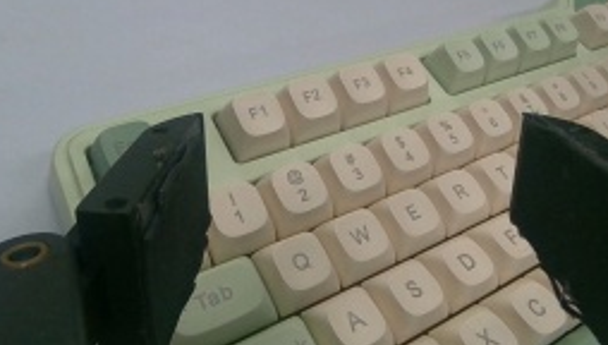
Input: distance camera pixel (530,22)
Output: 20.8 centimetres.
Input: Tell me the distance from the viewpoint to pixel (264,269).
Output: 13.0 centimetres.
Input: Which is closer to where the photo was taken from, pixel (377,37) or pixel (329,207)?
Output: Pixel (329,207).
Input: So which is further, pixel (27,99) or pixel (350,267)?
Output: Pixel (27,99).
